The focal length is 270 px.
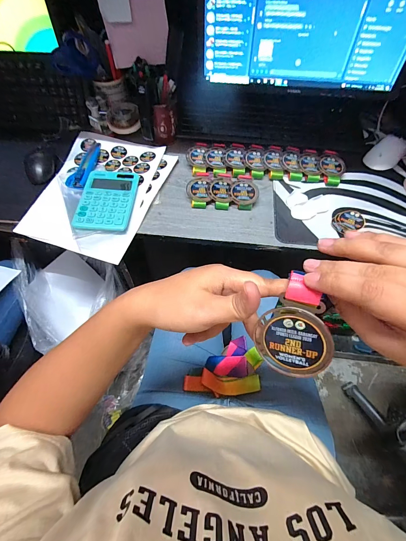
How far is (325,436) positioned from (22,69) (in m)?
0.97

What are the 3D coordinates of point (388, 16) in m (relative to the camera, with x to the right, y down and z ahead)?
(0.349, -0.479, 0.510)

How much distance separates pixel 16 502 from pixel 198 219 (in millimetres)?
451

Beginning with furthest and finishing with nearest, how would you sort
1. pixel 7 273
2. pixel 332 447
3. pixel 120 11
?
1. pixel 7 273
2. pixel 120 11
3. pixel 332 447

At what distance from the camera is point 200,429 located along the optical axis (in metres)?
0.35

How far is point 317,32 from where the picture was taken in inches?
21.30

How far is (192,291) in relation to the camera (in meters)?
0.22

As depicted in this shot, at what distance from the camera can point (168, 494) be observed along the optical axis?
23.0 cm

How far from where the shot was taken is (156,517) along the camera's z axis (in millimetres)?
211

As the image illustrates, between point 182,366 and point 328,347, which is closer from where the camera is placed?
point 328,347

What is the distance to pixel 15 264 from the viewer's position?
2.177ft

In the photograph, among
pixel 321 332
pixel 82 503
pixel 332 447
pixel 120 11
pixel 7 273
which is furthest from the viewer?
pixel 7 273

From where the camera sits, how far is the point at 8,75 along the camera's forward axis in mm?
616

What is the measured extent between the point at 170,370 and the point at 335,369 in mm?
789

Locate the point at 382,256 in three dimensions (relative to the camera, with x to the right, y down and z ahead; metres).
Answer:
(0.125, -0.010, 0.189)

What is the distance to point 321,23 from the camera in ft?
1.74

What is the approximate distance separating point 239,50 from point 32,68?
46.2 cm

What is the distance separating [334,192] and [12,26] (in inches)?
30.94

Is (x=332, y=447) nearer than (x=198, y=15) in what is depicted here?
Yes

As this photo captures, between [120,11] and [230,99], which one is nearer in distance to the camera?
[120,11]

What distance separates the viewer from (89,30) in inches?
22.36

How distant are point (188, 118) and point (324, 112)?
1.127 ft

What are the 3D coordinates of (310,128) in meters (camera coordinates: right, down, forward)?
(0.256, -0.337, 0.644)
